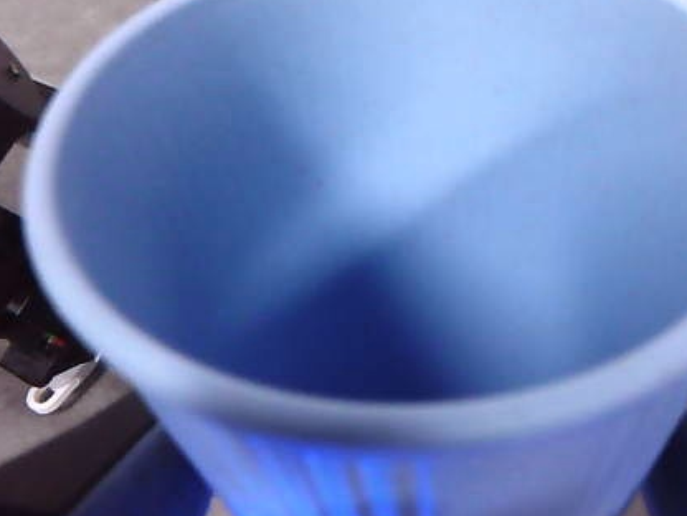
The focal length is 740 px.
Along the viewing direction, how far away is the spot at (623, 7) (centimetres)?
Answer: 8.9
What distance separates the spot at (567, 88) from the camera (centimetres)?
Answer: 10.2
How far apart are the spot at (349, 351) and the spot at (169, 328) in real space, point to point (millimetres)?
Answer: 46
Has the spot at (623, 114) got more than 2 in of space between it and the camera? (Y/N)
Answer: Y
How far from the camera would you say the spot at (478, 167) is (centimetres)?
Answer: 11.8
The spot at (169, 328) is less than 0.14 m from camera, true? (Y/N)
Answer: Y
